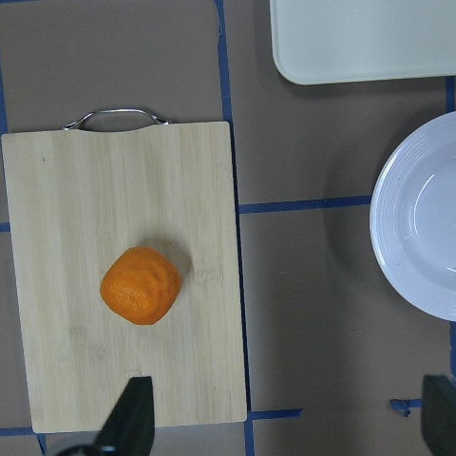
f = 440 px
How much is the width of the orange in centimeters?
about 7.1cm
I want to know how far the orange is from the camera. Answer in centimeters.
about 42.8cm
